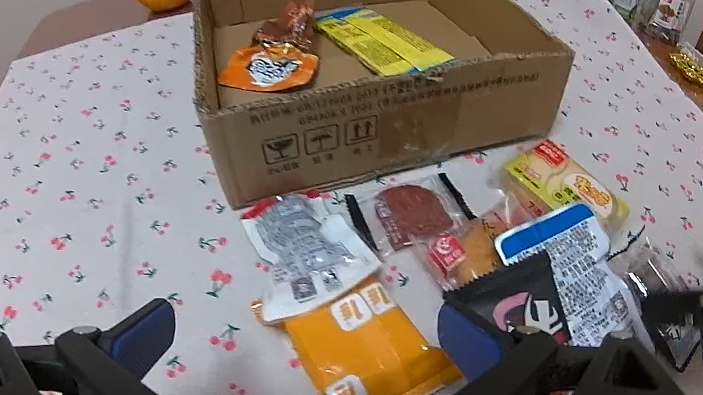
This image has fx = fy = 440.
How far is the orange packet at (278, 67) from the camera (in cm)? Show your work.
Physical span: about 7.6 cm
Edges: (223, 70), (317, 65)
Span in the image = sqrt((317 - 223)^2 + (70 - 65)^2) = 94 px
Depth = focal length * physical span / span in the image = 440 * 7.6 / 94 = 35.6 cm
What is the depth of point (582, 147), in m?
0.295
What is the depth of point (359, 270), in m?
0.206
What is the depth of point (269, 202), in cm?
26.8
